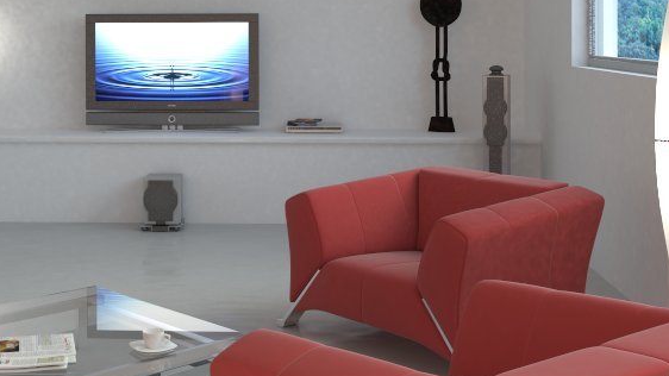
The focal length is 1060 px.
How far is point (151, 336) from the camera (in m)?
3.765
